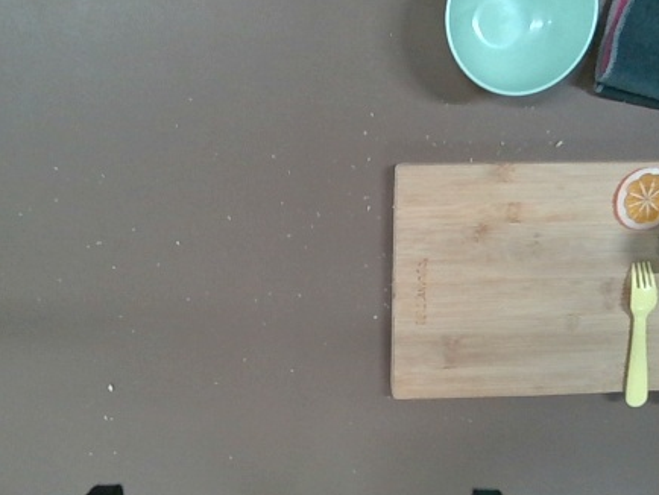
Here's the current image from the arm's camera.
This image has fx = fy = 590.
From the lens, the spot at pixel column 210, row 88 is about 0.53 m away.
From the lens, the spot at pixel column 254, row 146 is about 0.54 m away.
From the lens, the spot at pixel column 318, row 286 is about 0.58 m away.
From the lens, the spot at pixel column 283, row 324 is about 0.59 m away.
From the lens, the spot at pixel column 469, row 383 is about 0.59 m away.
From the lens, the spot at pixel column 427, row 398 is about 0.59 m away.
